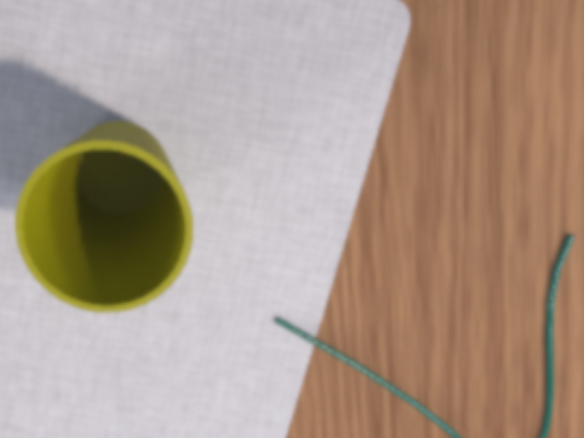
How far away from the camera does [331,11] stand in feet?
1.359

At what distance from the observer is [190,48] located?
0.410 metres

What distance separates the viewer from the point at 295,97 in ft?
1.386

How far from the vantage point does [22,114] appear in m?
0.408

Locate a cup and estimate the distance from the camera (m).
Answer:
[106, 220], 0.411 m

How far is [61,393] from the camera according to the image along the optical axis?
17.65 inches

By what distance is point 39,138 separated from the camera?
41.1 centimetres

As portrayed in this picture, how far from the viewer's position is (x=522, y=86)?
0.436m
